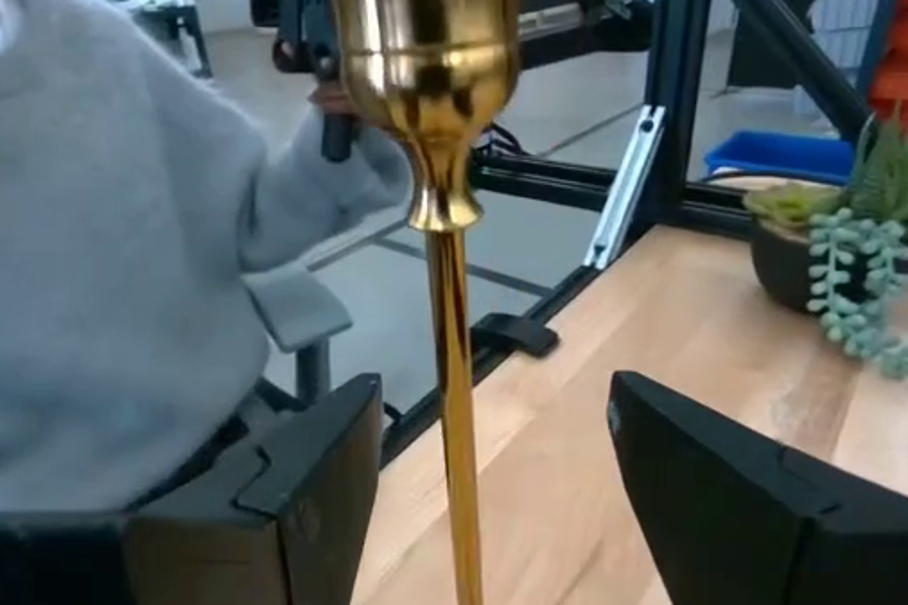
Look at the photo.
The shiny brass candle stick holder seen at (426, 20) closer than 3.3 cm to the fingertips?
no
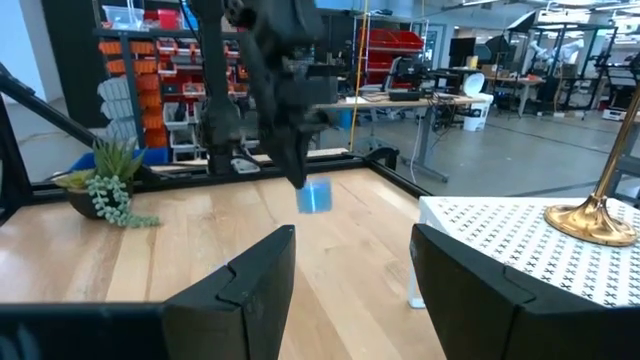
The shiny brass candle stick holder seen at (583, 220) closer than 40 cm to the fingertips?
yes
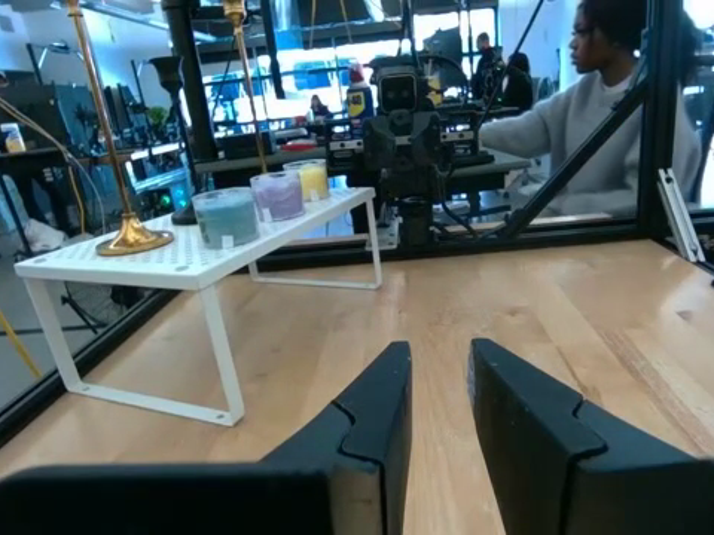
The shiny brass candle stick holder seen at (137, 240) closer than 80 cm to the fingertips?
yes
